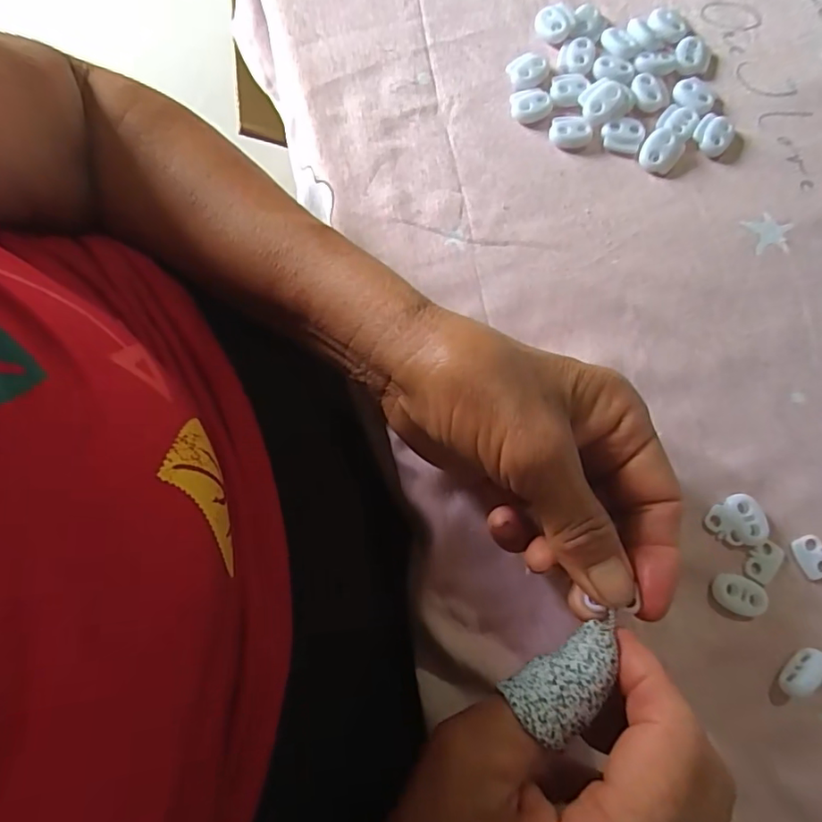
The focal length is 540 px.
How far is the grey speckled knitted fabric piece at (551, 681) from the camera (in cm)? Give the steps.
Edges: (502, 696), (615, 614)
Physical span ≈ 4.4 cm
Span in the image = √((615 - 502)² + (696 - 614)²) = 140 px
Depth = focal length × physical span / span in the image = 540 × 4.4 / 140 = 17.0 cm
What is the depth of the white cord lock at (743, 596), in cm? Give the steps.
Edges: (712, 582), (766, 610)
Physical span ≈ 2.6 cm
Span in the image = √((766 - 712)² + (610 - 582)²) = 61 px
Depth = focal length × physical span / span in the image = 540 × 2.6 / 61 = 23.0 cm
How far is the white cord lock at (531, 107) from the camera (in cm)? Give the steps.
Edges: (509, 106), (553, 106)
Physical span ≈ 2.3 cm
Span in the image = 553 - 509 = 44 px
Depth = focal length × physical span / span in the image = 540 × 2.3 / 44 = 28.2 cm
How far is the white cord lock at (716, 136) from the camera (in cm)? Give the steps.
Edges: (728, 119), (699, 150)
Physical span ≈ 2.2 cm
Span in the image = √((728 - 699)² + (150 - 119)²) = 42 px
Depth = focal length × physical span / span in the image = 540 × 2.2 / 42 = 28.3 cm
